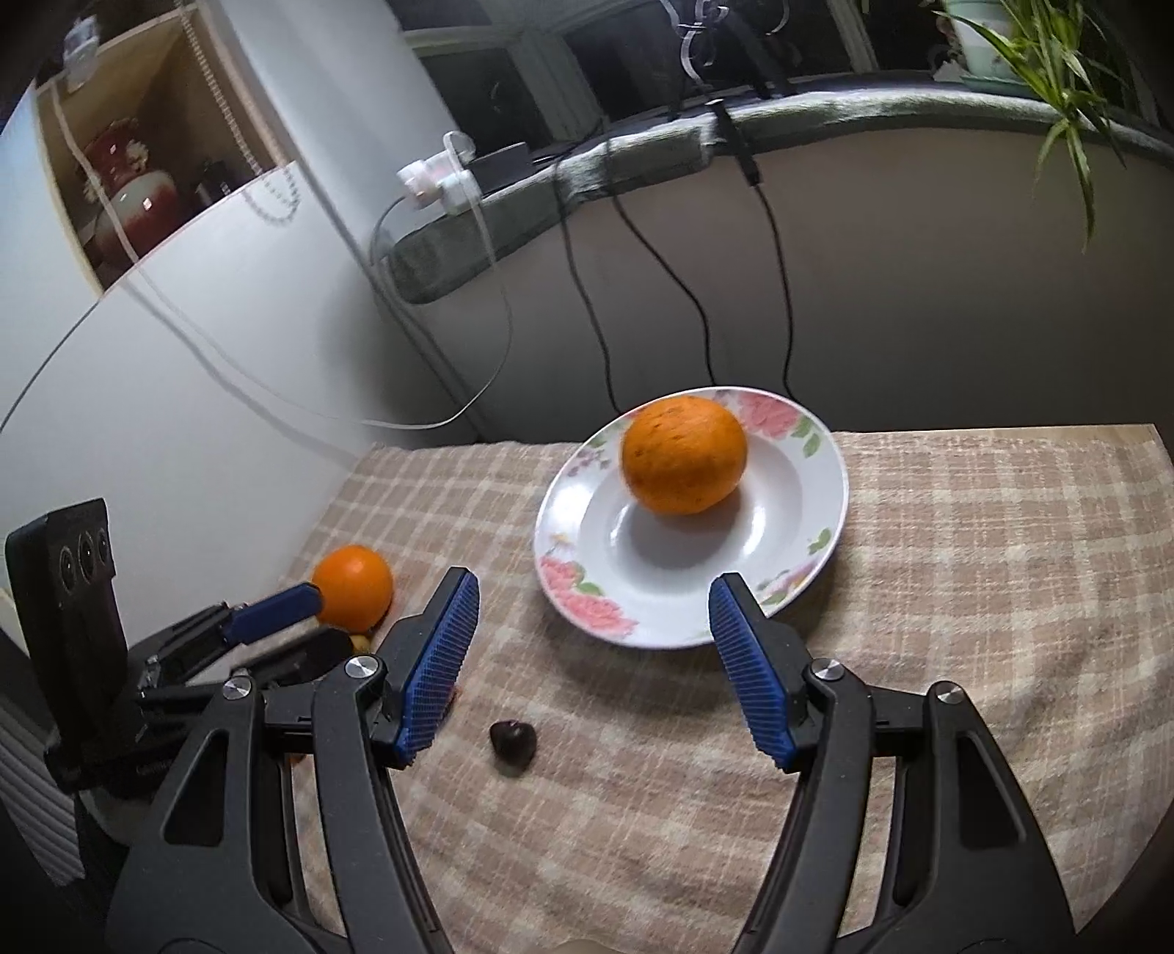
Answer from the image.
**If the flowered white plate at pixel [629, 574] had to go to where the small dark fruit at pixel [515, 740] is, what would the move be in the camera's left/right, up/down and forward/back directions?
(1) right by 5.9 centimeters, up by 7.4 centimeters, back by 5.7 centimeters
(2) left by 5.9 centimeters, down by 7.4 centimeters, back by 5.7 centimeters
(3) right by 5.9 centimeters, down by 7.4 centimeters, back by 5.7 centimeters
(4) left by 5.9 centimeters, up by 7.4 centimeters, back by 5.7 centimeters**
(2) left by 5.9 centimeters, down by 7.4 centimeters, back by 5.7 centimeters

**Estimate the width of the orange at pixel [682, 455]: is it above 10 centimeters?
(1) Yes
(2) No**
(2) No

**In the camera image, is the orange at pixel [682, 455] up or down from the small dark fruit at pixel [515, 740]?
(1) up
(2) down**
(1) up

